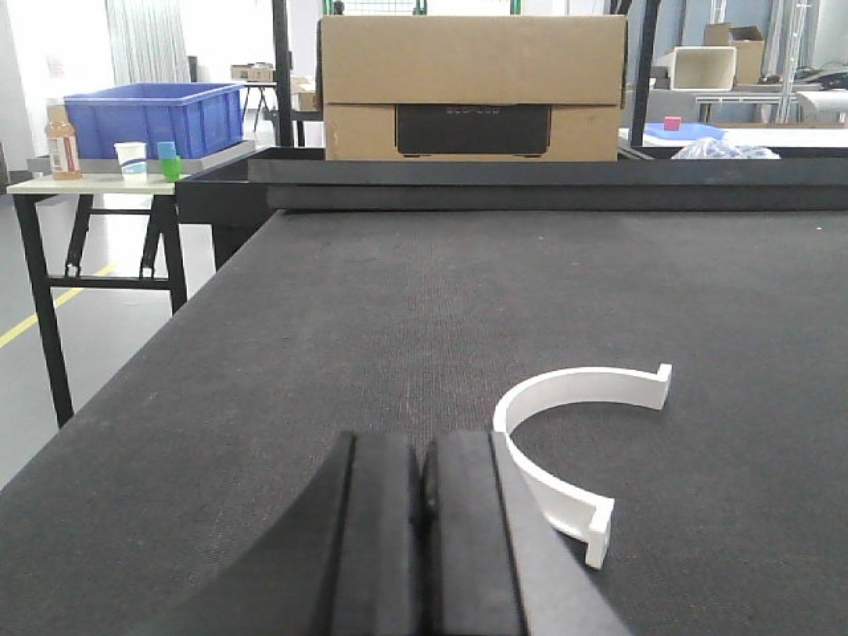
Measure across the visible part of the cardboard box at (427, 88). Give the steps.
Real size: about 45.4 cm
Endpoints: (323, 88), (620, 88)
Size in the image = 620 - 323 = 297 px
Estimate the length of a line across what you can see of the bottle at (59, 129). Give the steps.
Real size: about 17.1 cm
Endpoints: (55, 102), (67, 179)
Size in the image = sqrt((67 - 55)^2 + (179 - 102)^2) = 78 px
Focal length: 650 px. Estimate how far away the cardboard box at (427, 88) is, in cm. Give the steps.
Distance = focal length * real size / size in the image = 650 * 45.4 / 297 = 99.4 cm
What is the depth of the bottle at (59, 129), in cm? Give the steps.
Distance = focal length * real size / size in the image = 650 * 17.1 / 78 = 142.5 cm
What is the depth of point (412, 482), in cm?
9.5
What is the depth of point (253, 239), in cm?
90.2
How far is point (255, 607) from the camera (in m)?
0.070
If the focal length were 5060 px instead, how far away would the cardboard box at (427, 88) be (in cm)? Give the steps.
Distance = focal length * real size / size in the image = 5060 * 45.4 / 297 = 773.5 cm
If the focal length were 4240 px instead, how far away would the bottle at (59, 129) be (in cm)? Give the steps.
Distance = focal length * real size / size in the image = 4240 * 17.1 / 78 = 929.5 cm
